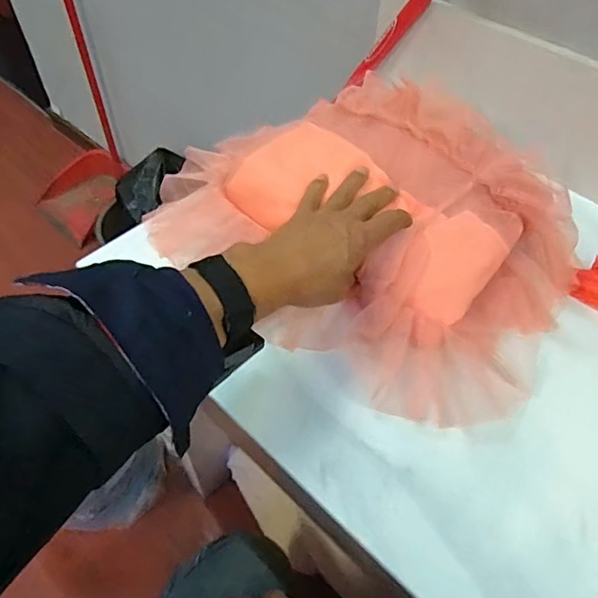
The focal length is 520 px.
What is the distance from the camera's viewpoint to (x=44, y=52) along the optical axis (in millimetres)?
1675

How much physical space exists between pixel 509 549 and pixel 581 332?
0.718 ft

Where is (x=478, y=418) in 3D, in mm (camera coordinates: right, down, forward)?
(155, 103, 450)

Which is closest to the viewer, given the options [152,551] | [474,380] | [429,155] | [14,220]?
[474,380]

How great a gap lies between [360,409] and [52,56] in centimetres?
174.8

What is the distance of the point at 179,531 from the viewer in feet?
3.568

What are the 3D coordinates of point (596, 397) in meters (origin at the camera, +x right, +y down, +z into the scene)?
(0.267, 0.089, 0.468)

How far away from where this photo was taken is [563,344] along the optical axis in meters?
0.490

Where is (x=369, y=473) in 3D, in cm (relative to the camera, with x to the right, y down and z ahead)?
(5.8, 14.3, 42.7)

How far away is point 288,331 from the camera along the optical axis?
0.508 m

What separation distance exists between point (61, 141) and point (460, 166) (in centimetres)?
171.6

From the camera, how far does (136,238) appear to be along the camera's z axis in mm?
585

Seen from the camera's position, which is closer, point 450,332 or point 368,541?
point 368,541

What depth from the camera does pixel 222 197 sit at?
55.0 centimetres

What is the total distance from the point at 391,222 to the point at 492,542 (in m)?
0.273

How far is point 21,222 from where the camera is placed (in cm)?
155.7

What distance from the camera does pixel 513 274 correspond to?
506 mm

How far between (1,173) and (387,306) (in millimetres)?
1448

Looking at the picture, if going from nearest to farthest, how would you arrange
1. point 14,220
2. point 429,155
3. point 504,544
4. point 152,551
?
1. point 504,544
2. point 429,155
3. point 152,551
4. point 14,220

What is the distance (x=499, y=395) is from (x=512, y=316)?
7.8 cm

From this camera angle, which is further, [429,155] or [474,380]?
[429,155]

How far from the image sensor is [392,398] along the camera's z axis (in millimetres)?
458

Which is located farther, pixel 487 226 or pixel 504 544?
pixel 487 226
